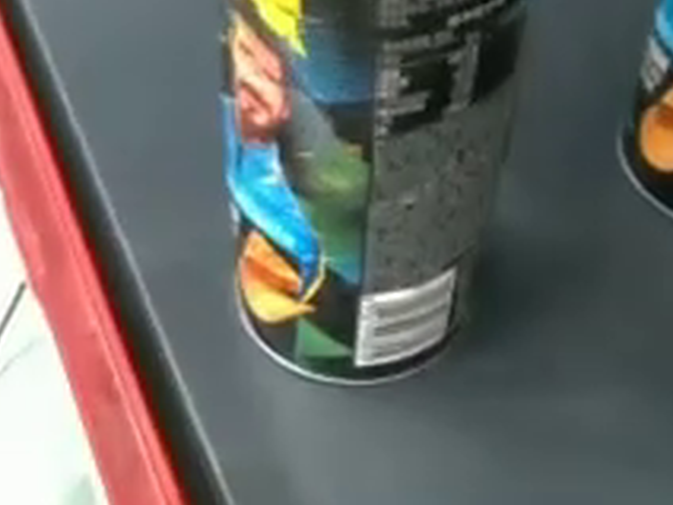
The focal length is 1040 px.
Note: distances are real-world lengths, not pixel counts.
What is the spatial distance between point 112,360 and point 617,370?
0.472 ft

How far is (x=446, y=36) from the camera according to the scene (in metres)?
0.187

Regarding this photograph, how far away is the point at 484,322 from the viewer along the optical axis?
305 mm

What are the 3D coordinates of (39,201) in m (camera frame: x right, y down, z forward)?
(-0.099, -0.017, 0.339)

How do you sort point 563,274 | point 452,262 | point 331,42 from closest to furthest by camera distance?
point 331,42
point 452,262
point 563,274

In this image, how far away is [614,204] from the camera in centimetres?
32.9

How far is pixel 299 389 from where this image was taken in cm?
29.4

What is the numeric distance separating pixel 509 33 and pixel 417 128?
0.025 m

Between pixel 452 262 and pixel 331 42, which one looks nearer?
pixel 331 42

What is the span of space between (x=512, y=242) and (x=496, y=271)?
0.039ft

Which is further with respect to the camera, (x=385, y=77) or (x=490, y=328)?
(x=490, y=328)

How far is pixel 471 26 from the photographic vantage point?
188 mm

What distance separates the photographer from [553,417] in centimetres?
28.8

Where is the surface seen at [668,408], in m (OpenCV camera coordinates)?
(0.089, 0.042, 0.290)

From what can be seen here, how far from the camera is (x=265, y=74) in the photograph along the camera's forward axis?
0.201 meters

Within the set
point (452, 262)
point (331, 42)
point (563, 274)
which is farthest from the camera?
point (563, 274)

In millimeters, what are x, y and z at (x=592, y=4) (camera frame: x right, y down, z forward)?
(91, -89, 384)

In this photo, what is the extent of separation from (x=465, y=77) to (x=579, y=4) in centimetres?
20.5

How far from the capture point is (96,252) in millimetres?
329

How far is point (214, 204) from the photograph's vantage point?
1.092 ft

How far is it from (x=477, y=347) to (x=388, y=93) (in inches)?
4.87

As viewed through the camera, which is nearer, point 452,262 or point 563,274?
point 452,262

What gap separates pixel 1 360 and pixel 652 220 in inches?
45.41
